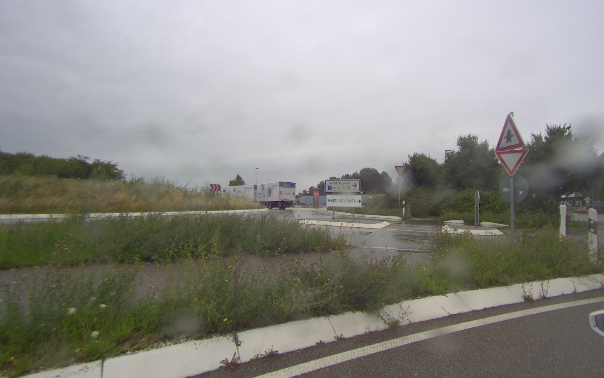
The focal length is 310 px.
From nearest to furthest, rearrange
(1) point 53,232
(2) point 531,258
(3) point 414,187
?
(2) point 531,258
(1) point 53,232
(3) point 414,187

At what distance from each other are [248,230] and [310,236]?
1.47 m

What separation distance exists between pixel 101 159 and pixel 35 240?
3434 centimetres

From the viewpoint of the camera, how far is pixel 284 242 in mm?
6890

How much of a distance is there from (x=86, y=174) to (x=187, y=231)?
33753 millimetres

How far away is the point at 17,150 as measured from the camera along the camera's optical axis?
2891 centimetres

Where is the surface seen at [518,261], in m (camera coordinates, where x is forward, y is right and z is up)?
(5.97, 4.13, -1.30)

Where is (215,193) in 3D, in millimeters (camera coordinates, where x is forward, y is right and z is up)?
(26288, -7575, -202)

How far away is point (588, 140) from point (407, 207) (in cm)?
1258

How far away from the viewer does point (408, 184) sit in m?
34.7

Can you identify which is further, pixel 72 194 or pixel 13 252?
pixel 72 194

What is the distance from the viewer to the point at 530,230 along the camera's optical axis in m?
6.34

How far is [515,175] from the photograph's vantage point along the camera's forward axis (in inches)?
896

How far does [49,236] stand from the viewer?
592 cm

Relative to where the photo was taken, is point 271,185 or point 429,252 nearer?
point 429,252

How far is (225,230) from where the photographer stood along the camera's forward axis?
7001 mm

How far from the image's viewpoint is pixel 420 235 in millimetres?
7440

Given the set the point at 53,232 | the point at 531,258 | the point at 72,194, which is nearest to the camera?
the point at 531,258

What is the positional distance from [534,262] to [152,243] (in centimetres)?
696

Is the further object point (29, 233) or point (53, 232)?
point (53, 232)

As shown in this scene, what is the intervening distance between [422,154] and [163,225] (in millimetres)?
39986

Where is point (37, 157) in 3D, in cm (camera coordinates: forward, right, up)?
(2792, -2401, 292)

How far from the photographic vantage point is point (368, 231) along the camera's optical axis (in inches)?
548
